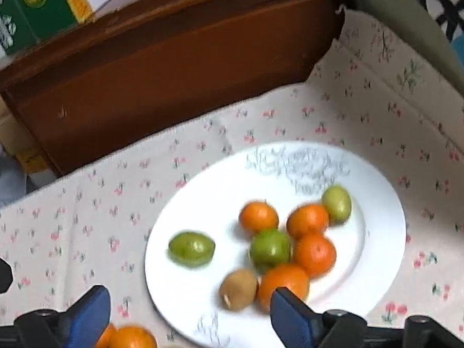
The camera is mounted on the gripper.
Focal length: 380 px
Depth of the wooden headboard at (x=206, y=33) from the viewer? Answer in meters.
0.405 meters
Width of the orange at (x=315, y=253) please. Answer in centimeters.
2.9 centimeters
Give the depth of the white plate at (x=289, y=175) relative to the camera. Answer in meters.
0.331 meters
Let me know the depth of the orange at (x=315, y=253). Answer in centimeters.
24.0 centimeters
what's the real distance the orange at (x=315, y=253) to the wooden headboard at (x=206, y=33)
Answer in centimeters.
28.7 centimeters
